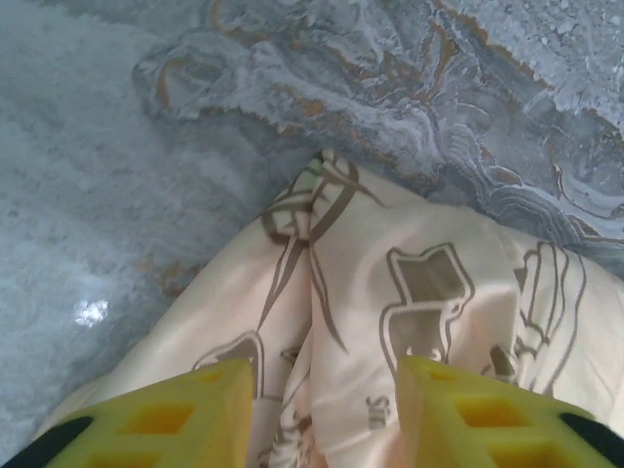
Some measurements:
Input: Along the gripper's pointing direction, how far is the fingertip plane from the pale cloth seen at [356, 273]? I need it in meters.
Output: 0.026 meters more.
